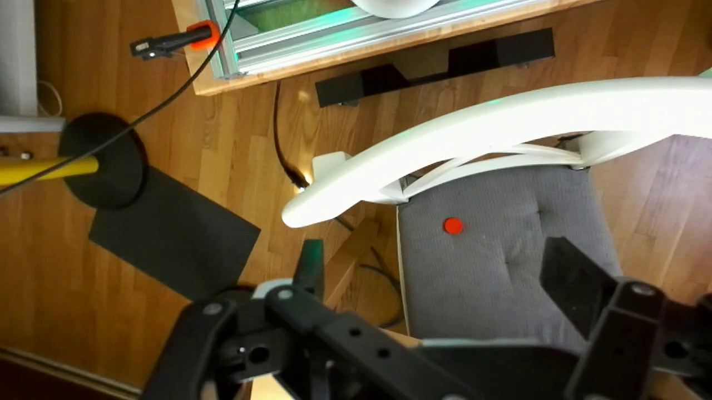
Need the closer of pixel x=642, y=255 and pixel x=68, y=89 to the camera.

pixel x=642, y=255

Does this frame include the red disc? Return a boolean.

true

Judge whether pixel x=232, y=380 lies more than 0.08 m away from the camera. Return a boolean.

true

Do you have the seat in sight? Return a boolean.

true

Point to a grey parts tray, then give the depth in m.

can't see any grey parts tray

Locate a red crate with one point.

no red crate in this image

